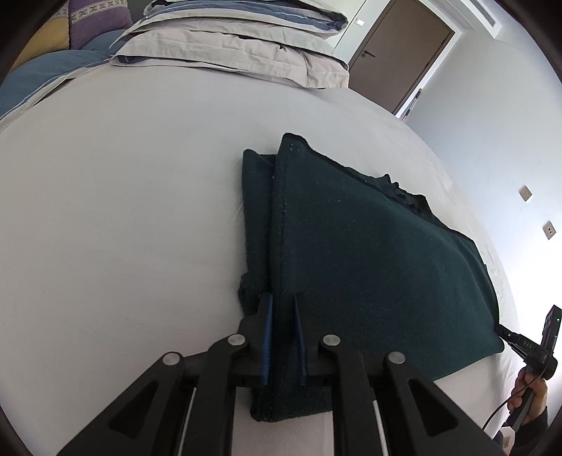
From where this photo was taken, how far away is the dark green knitted garment at <369, 263>, in cm? Answer: 16.8 cm
Does the spot at pixel <230, 306> lie farther from the camera than the spot at pixel <437, 112>? Answer: no
Is the camera more than 4.8 cm away from the spot at pixel <296, 426>? Answer: yes
Give me the depth of the spot at pixel <338, 353>. (in cm) Answer: 6.9 cm
camera to the spot at pixel <140, 255> distance pls
(in cm) Answer: 11.7 cm
